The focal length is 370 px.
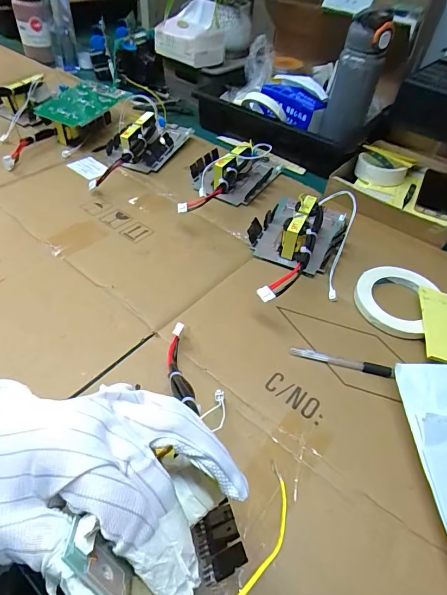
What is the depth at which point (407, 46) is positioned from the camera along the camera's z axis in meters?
0.769

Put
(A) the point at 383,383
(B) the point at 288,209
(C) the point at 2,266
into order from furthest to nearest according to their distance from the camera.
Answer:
(B) the point at 288,209 > (C) the point at 2,266 > (A) the point at 383,383

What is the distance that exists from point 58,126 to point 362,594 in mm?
801

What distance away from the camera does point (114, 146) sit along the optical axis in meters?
0.716

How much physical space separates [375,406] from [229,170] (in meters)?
0.404

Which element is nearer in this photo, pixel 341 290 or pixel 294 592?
pixel 294 592

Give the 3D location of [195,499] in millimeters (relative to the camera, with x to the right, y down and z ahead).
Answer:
(-16, 115, 210)

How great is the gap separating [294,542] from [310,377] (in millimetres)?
155

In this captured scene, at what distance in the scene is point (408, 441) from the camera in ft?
1.170

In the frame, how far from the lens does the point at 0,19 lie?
117.5cm

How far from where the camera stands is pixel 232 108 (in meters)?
0.766

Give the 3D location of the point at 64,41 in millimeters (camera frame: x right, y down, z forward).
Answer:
(-444, -714, 1027)

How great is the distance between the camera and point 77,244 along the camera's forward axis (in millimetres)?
518

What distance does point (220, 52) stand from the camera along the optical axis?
86.3 centimetres

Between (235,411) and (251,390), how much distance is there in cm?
2.9

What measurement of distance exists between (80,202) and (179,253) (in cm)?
20.4

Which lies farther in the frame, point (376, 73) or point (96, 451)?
point (376, 73)

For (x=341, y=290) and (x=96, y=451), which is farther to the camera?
(x=341, y=290)

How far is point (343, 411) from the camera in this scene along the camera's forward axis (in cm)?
37.6

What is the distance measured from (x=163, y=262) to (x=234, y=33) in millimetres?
753

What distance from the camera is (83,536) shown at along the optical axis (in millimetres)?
149

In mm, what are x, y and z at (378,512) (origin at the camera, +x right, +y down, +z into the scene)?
(132, 184, 315)

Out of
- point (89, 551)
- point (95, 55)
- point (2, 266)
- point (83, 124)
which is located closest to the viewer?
point (89, 551)
